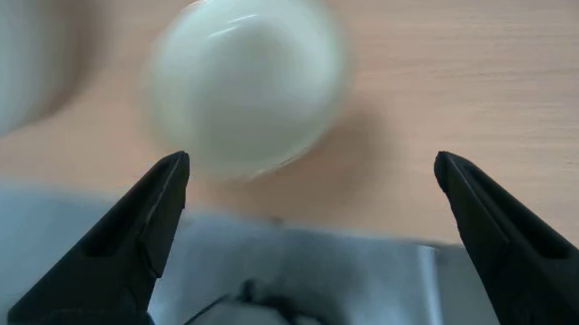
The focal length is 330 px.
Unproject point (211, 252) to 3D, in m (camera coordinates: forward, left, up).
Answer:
(1.014, 0.243, -0.282)

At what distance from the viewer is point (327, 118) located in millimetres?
229

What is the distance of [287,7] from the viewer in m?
0.26

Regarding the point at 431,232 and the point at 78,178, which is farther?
the point at 78,178

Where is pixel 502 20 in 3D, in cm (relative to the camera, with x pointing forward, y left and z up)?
(24.6, -16.1, 10.7)

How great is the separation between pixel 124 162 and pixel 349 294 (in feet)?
2.61

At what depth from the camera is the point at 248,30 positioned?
0.27m

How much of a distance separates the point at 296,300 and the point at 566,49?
34.39 inches

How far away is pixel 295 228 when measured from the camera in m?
0.22

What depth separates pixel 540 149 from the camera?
0.21 metres

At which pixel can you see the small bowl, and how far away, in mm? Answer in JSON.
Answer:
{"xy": [247, 84], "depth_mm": 258}

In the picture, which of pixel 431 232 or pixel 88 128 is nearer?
pixel 431 232

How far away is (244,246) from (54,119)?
30.21 inches

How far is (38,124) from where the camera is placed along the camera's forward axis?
0.30m

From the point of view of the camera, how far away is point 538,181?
0.20 m

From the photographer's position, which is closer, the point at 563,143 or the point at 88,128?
the point at 563,143

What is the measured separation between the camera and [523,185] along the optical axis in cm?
20.4

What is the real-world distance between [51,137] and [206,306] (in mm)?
823
